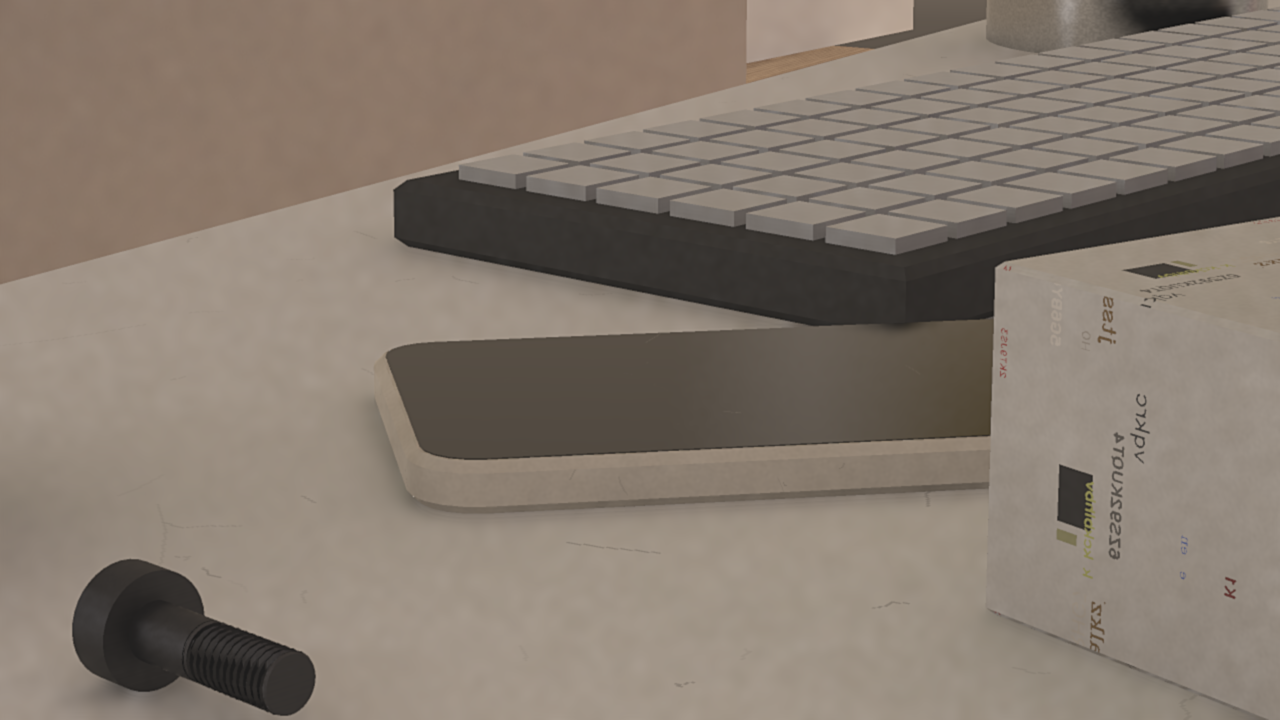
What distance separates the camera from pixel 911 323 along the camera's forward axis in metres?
0.522

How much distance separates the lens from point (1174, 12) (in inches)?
34.39

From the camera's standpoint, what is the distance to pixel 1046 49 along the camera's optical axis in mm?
886

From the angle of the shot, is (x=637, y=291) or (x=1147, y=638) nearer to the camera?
(x=1147, y=638)

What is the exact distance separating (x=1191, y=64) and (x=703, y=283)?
231 millimetres

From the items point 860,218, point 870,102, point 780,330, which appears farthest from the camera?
point 870,102

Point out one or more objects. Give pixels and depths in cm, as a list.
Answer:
- bolt (174, 639): 36.0 cm

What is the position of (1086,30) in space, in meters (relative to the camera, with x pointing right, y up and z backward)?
(0.129, 0.095, -0.878)

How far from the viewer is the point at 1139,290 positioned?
0.371 m

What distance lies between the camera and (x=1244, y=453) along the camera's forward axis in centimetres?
35.6

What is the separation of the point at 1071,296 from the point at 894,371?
115 millimetres

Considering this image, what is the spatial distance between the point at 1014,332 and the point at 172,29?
2.424ft

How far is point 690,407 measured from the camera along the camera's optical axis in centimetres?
46.8

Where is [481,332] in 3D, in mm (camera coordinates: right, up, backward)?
(-29, 5, -551)

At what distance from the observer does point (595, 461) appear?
17.41 inches

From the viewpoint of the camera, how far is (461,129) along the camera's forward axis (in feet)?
4.093

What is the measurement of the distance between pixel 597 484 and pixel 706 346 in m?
0.069

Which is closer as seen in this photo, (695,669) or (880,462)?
(695,669)
